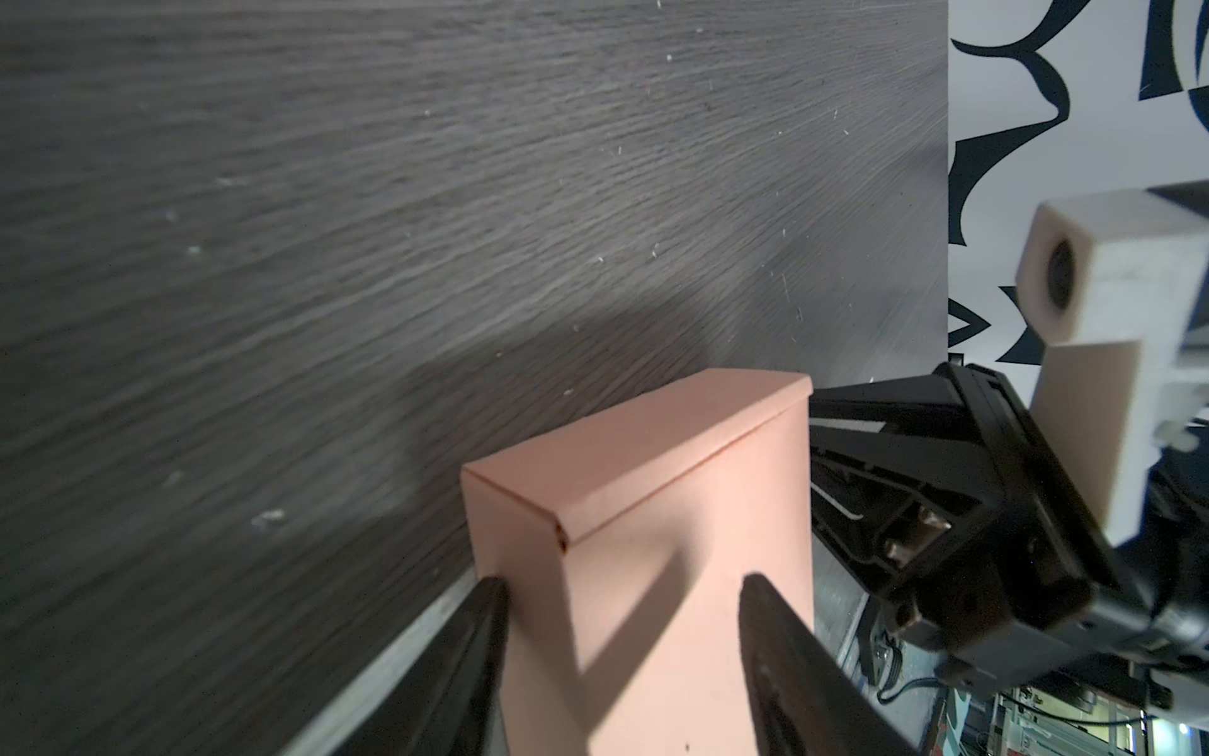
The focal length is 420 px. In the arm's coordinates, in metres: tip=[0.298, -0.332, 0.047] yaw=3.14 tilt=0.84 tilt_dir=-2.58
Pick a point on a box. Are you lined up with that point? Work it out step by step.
Box: at (653, 555)
Spot straight below the gripper: (616, 605)
Gap right in the image ~ 0.003 m
Gap up in the image ~ 0.013 m
Image right, in the arm's axes = (cos(yaw), sin(yaw)) = (cos(3.14), sin(3.14)) = (-1.000, 0.002)
Image up, in the arm's axes = (-sin(yaw), cos(yaw)) = (-0.002, -1.000)
Move = gap right * image right + gap up * image up = 0.003 * (-1.000, 0.002) + 0.013 * (-0.002, -1.000) = (-0.003, -0.013) m
Goal = tip + move = (0.298, -0.332) + (-0.003, -0.013) = (0.295, -0.345) m
Distance to move = sqrt((-0.003)**2 + (-0.013)**2) = 0.013 m
Lined up (within 0.02 m)? 0.013 < 0.02, so yes
